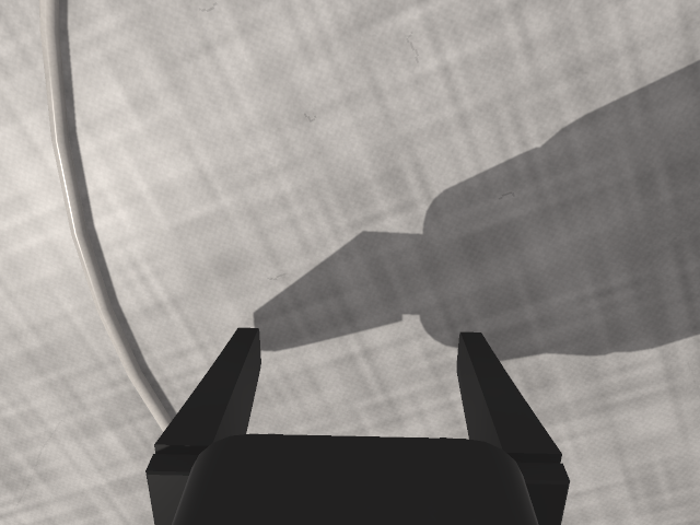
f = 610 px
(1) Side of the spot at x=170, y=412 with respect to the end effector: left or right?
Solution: Left.
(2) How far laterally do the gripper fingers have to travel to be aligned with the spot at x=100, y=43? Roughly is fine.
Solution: About 3 inches to the left, I think.
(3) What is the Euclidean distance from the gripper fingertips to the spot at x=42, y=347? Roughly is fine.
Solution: 4 inches from the fingertips.
